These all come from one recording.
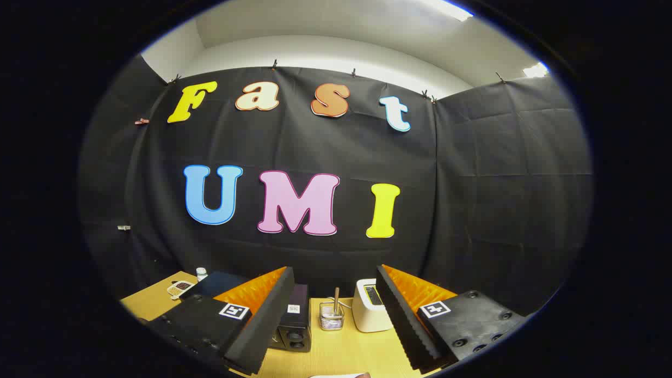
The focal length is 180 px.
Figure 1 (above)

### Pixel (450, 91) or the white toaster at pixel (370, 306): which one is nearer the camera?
The white toaster at pixel (370, 306)

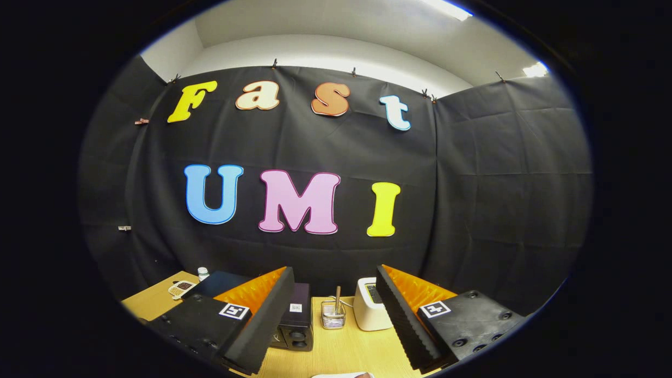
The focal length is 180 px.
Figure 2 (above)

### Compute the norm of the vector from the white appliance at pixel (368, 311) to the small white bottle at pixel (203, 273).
57.5 cm

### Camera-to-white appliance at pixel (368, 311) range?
38.3 cm

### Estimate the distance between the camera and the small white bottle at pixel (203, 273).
43.2 cm

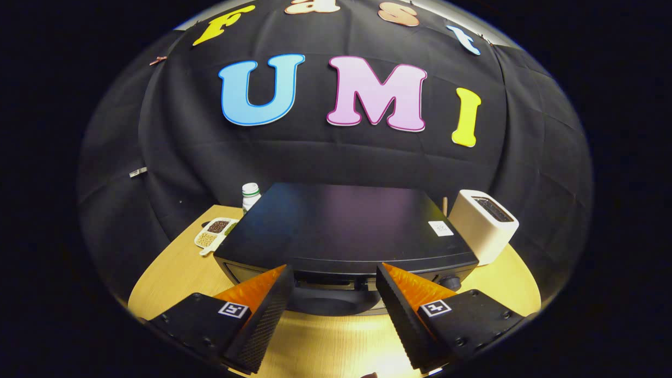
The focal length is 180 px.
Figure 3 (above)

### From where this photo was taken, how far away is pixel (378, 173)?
64.5 cm

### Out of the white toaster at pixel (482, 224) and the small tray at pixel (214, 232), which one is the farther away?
The small tray

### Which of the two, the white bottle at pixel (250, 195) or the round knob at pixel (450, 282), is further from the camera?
The white bottle

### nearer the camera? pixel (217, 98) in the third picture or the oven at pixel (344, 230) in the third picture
The oven at pixel (344, 230) in the third picture

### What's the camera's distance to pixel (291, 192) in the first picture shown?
75.4 cm

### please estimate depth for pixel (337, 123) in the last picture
55.8 cm

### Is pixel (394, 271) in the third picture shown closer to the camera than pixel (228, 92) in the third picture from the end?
Yes

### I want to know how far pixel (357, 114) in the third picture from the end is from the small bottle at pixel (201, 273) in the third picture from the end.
107.3 cm

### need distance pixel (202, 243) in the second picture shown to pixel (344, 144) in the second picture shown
89.5 cm

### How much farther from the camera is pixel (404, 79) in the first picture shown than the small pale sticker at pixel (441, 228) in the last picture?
73.1 cm

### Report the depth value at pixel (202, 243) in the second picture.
65.0 cm

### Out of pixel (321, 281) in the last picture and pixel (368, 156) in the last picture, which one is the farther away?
Pixel (368, 156) in the last picture

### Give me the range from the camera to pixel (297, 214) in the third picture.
26.6 cm

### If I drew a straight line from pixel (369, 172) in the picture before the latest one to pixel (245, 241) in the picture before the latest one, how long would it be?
68.4 cm

